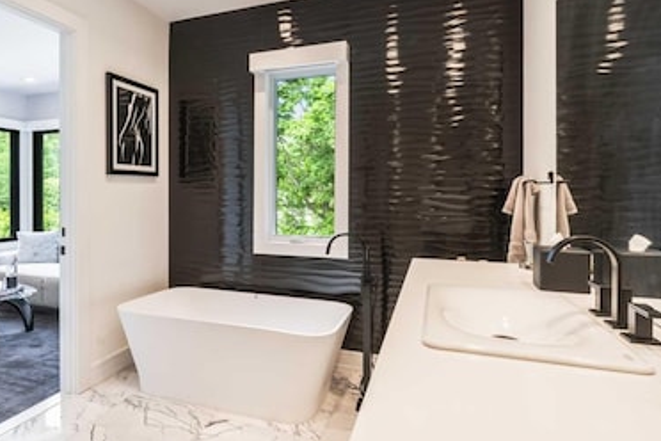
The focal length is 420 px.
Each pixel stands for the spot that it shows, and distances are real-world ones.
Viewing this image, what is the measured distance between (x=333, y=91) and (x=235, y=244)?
4.59 ft

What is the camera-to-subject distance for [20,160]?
5364 millimetres

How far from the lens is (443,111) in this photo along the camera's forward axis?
2842 mm

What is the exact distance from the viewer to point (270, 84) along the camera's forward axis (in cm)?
321

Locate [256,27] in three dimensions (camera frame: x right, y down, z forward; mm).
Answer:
(-585, -1503, 3101)

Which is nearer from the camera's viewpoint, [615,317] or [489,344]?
[489,344]

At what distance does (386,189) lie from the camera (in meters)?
2.98

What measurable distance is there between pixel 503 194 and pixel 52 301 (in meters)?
4.39

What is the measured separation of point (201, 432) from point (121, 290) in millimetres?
1194

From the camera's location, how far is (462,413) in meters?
0.73

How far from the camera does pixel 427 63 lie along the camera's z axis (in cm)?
283

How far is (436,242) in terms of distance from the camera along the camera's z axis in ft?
9.65

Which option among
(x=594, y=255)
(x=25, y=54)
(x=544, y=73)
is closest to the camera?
(x=594, y=255)

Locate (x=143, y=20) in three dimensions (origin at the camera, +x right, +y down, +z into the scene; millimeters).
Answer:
(-1451, -1547, 2965)

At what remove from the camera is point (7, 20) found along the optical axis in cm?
300

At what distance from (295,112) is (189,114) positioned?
89 centimetres

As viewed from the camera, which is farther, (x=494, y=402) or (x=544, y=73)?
(x=544, y=73)

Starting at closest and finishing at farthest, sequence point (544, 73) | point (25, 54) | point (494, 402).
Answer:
point (494, 402), point (544, 73), point (25, 54)

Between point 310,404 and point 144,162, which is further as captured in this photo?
point 144,162

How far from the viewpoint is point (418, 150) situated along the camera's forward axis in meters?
2.90

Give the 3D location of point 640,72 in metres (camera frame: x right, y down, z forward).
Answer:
(0.95, -0.47, 1.42)

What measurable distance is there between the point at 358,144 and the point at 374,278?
94cm

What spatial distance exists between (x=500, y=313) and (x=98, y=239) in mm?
2367
